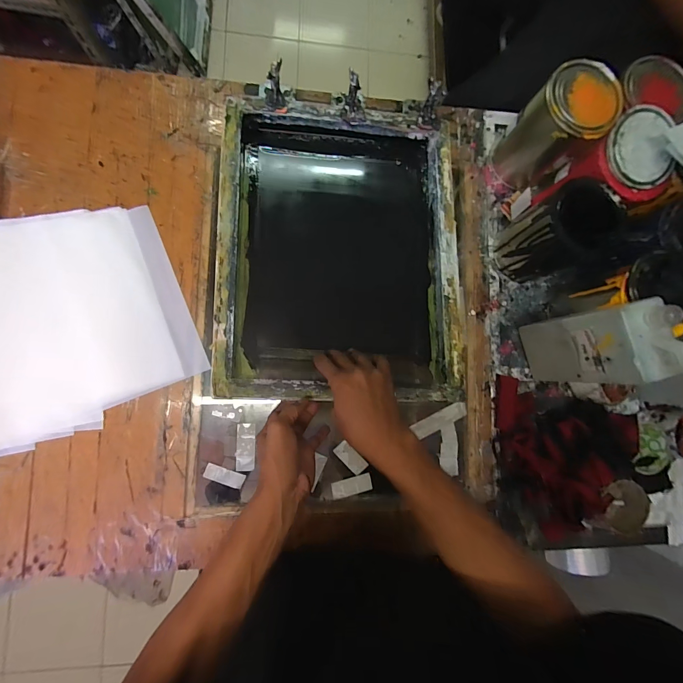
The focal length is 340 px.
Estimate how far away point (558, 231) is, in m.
0.470
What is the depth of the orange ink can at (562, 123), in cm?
53.3
